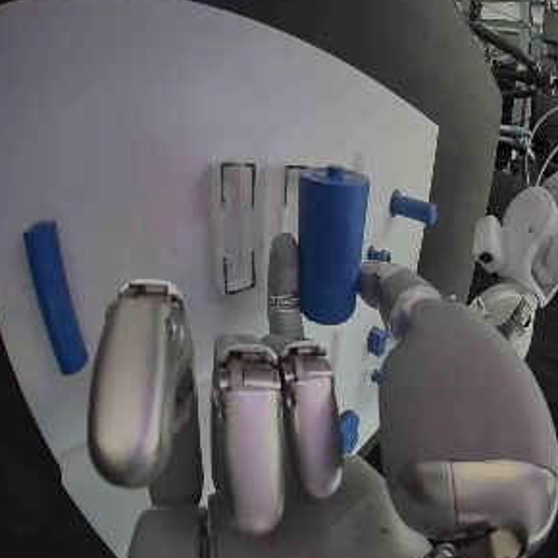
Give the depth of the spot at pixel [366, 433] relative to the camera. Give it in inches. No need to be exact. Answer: 13in
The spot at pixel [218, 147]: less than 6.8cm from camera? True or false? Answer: false
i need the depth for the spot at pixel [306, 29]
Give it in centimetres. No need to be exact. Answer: 14cm
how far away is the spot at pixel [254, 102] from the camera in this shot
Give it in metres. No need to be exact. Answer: 0.13m
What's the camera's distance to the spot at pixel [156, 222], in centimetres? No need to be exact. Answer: 12cm
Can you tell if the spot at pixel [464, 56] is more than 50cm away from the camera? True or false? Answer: false
